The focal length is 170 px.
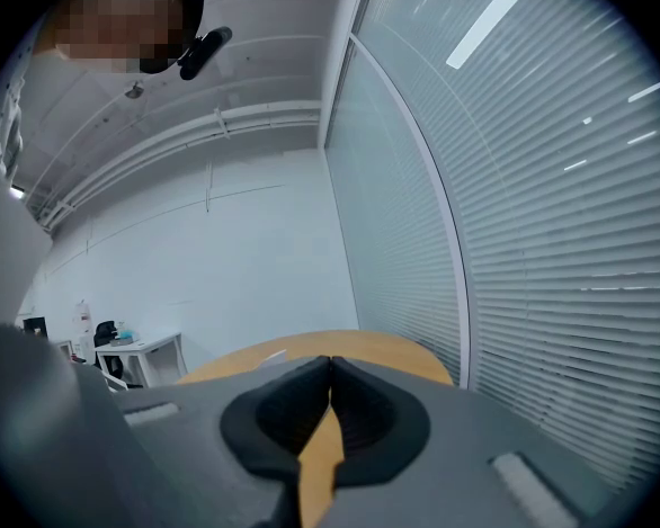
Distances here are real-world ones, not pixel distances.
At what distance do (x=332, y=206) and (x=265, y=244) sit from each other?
78.1 centimetres

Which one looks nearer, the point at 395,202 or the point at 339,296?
the point at 395,202

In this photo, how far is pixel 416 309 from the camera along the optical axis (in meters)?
0.67

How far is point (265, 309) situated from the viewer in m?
1.59

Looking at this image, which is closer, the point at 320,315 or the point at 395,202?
the point at 395,202

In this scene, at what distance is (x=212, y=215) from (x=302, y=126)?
167.6 cm

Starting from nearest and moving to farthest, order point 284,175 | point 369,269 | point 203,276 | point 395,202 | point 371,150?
point 395,202 → point 371,150 → point 369,269 → point 203,276 → point 284,175

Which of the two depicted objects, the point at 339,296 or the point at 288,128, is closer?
the point at 339,296

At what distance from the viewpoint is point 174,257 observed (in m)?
1.51

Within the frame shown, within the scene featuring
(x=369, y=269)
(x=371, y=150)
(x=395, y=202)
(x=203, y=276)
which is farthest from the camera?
(x=203, y=276)

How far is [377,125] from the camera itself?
2.257ft

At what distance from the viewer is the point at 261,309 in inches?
62.55

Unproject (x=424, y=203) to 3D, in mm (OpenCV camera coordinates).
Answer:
(330, -218, 542)

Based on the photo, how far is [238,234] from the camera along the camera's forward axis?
166.4cm

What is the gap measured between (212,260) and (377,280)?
1.64m

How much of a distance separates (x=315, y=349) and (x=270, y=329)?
1.03 m

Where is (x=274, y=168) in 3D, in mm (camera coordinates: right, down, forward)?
(-658, -1143, 1839)

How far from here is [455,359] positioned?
445 millimetres

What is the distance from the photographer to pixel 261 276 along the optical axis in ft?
5.36

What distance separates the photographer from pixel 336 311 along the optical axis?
5.307 feet

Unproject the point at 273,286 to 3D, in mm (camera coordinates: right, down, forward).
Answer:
(-566, 221, 1630)

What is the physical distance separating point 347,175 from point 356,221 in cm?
36.2

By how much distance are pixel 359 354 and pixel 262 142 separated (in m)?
2.52
